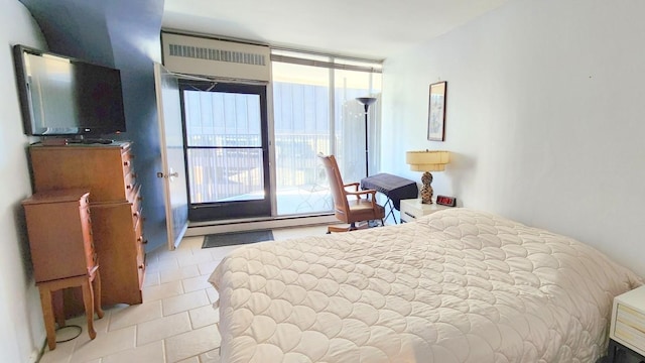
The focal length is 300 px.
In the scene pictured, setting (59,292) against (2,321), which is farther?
(59,292)

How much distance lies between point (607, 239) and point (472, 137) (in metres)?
1.28

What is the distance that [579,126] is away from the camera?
1881mm

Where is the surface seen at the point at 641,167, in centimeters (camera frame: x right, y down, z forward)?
(170, -7, 159)

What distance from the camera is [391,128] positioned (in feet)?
13.8

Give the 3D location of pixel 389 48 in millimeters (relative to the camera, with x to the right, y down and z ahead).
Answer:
(846, -1673, 3771)

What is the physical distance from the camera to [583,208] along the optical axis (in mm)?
1891

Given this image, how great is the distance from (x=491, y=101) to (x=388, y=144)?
72.9 inches

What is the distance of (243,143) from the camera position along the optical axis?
12.9ft

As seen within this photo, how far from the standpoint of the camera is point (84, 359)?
69.8 inches

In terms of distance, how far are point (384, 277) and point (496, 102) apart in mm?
1858

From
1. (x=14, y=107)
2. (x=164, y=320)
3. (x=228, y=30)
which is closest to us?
(x=14, y=107)

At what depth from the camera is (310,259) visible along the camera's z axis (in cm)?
173

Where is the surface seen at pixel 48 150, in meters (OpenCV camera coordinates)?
(-1.77, -0.20, 1.94)

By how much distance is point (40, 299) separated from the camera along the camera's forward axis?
185 centimetres

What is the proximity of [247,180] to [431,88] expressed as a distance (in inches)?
101

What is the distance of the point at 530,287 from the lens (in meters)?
1.44

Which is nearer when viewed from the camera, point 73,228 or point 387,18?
point 73,228

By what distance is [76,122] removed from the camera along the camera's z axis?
7.18 feet

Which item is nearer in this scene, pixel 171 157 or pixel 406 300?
pixel 406 300

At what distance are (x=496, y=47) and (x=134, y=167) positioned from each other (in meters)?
3.47

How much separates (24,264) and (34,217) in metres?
0.31

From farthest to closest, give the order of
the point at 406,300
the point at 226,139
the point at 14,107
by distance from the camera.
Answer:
the point at 226,139 > the point at 14,107 > the point at 406,300
